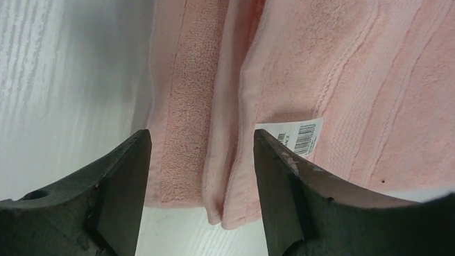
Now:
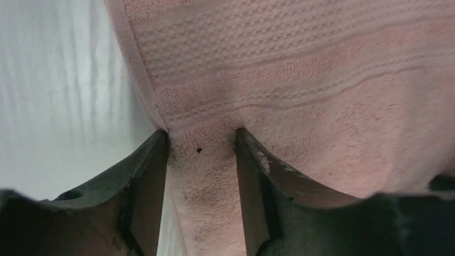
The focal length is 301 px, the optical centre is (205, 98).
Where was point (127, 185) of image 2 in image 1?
on the gripper
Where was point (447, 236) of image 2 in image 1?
on the gripper
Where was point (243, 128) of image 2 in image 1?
moved
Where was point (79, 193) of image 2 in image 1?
on the gripper
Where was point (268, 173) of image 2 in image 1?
on the gripper
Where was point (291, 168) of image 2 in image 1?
on the gripper
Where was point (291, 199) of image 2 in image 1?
on the gripper
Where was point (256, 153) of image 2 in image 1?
on the gripper
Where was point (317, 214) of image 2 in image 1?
on the gripper
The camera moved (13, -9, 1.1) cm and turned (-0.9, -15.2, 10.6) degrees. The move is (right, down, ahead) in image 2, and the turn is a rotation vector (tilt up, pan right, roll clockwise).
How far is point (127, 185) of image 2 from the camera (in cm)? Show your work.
Match in image 1: it moves with the camera, so can't triangulate
Estimated depth ≈ 8.0 cm
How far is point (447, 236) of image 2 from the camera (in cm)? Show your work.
Match in image 1: it moves with the camera, so can't triangulate
Estimated depth ≈ 3.1 cm
